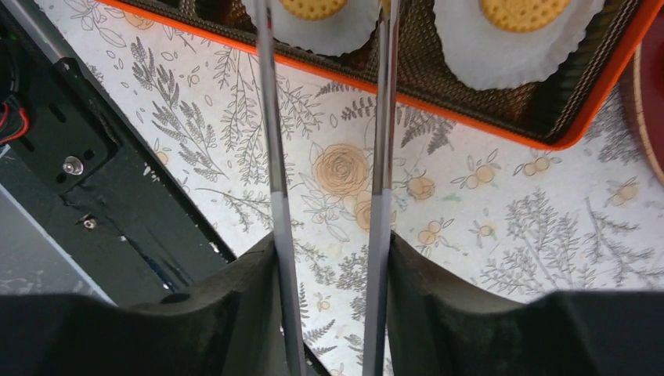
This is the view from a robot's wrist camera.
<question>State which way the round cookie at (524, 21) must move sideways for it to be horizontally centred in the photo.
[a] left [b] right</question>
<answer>a</answer>
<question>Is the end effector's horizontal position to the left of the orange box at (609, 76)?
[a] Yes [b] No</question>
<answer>a</answer>
